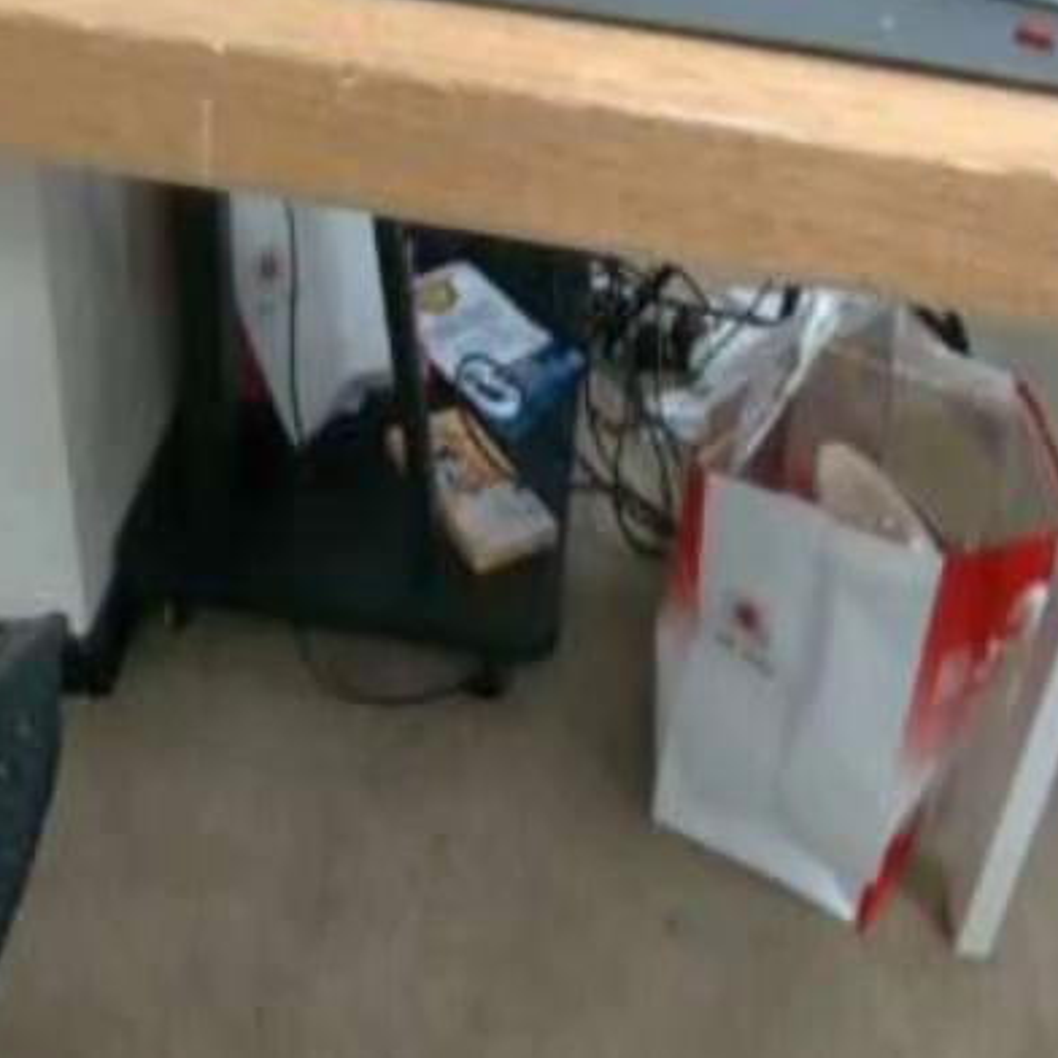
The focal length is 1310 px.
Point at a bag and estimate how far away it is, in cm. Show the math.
Location: (881, 497)
Edges: (681, 512), (994, 678)
Apparent size = √((994 - 681)² + (678 - 512)²) = 354 px
Physical size ≈ 27.6 cm
Depth = focal length × physical size / apparent size = 1310 × 27.6 / 354 = 102.1 cm
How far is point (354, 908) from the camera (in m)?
1.16
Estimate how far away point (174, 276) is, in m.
1.33
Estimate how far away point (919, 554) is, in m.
1.01
